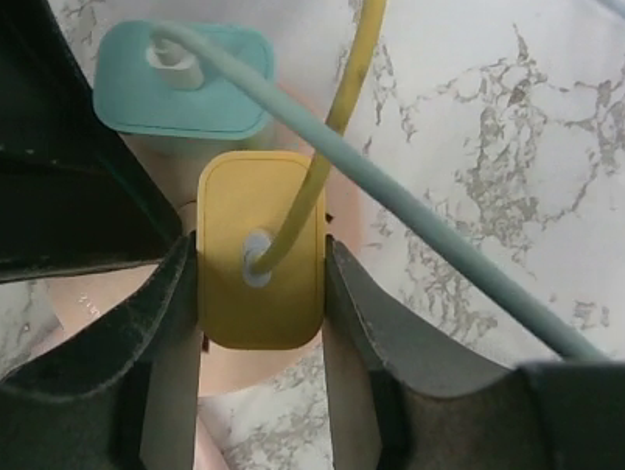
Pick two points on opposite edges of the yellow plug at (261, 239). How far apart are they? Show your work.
Actual size ≈ 4.4 cm
Endpoints: (261, 151), (261, 349)
Apparent size = 349 − 151 = 198 px
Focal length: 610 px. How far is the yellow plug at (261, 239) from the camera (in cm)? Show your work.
Depth = focal length × actual size / apparent size = 610 × 4.4 / 198 = 13.6 cm
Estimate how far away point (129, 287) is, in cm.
18.2
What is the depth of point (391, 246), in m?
0.21
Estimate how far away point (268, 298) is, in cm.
13.5
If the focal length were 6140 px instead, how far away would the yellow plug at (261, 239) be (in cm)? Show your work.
Depth = focal length × actual size / apparent size = 6140 × 4.4 / 198 = 136.4 cm
